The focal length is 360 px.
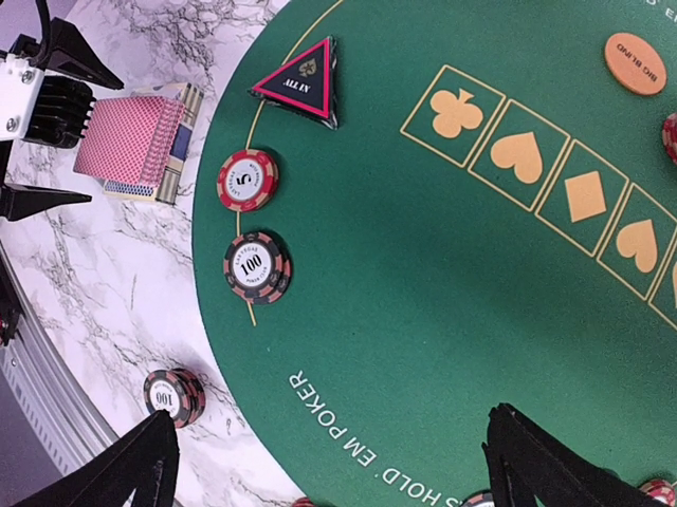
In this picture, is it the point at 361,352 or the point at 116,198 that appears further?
the point at 116,198

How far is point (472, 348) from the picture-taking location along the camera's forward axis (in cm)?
18.2

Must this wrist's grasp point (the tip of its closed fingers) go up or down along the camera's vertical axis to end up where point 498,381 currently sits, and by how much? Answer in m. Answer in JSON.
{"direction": "down", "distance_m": 0.020}

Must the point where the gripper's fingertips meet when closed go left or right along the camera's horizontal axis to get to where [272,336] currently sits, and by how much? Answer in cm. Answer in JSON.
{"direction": "left", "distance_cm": 3.6}

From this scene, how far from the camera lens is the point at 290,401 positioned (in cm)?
20.7

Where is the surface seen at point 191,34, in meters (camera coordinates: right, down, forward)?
(-0.120, -0.188, 0.264)

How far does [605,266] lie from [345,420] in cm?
17.4

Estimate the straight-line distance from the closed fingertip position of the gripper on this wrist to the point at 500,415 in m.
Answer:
0.048

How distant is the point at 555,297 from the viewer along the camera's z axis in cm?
17.1

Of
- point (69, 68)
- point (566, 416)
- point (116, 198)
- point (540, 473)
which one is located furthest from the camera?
point (116, 198)

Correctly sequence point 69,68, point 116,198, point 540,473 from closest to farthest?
point 540,473
point 69,68
point 116,198

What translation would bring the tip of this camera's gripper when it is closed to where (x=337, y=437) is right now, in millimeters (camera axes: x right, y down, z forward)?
(4, 59, 103)

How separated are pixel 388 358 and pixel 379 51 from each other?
0.625 ft

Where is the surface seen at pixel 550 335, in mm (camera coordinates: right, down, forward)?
(120, 46, 170)

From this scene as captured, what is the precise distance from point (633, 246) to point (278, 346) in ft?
0.721

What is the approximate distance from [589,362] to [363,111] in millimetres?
199

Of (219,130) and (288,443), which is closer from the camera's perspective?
(288,443)

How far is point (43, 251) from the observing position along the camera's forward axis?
0.297m

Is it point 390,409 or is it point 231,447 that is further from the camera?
point 231,447

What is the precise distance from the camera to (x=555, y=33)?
0.588ft

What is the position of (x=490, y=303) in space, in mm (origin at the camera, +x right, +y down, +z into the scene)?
(86, 28, 181)

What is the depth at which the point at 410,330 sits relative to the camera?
192 millimetres

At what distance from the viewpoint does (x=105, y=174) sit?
225 mm

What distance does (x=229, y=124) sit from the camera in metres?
0.238

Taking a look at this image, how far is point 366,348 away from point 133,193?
19.1 centimetres

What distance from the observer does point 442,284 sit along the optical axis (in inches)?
7.46

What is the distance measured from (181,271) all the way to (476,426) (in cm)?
21.2
